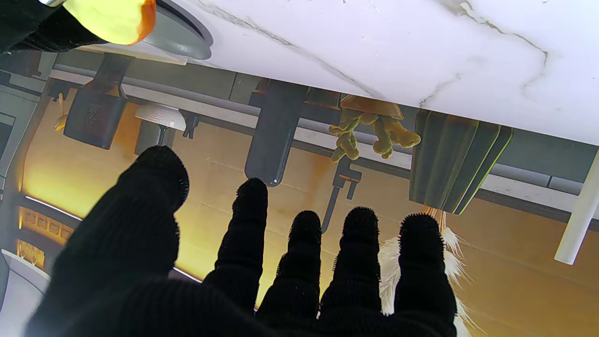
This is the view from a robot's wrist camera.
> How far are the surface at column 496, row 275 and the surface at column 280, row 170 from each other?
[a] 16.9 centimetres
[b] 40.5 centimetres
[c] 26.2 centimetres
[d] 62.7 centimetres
[b] 40.5 centimetres
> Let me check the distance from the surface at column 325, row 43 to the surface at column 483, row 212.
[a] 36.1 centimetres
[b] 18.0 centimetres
[a] 36.1 centimetres
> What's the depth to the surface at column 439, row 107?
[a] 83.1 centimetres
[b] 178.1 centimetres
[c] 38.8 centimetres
[c] 38.8 centimetres
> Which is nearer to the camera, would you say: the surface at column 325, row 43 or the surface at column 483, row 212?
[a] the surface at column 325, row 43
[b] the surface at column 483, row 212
[a] the surface at column 325, row 43
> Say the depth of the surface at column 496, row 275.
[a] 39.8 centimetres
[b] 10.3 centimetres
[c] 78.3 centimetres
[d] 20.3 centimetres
[a] 39.8 centimetres
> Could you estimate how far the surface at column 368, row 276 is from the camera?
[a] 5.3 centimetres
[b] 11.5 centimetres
[b] 11.5 centimetres
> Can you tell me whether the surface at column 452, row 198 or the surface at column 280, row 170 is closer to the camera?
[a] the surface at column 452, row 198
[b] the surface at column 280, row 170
[a] the surface at column 452, row 198
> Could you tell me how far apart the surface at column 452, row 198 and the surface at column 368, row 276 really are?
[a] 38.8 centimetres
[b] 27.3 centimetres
[a] 38.8 centimetres
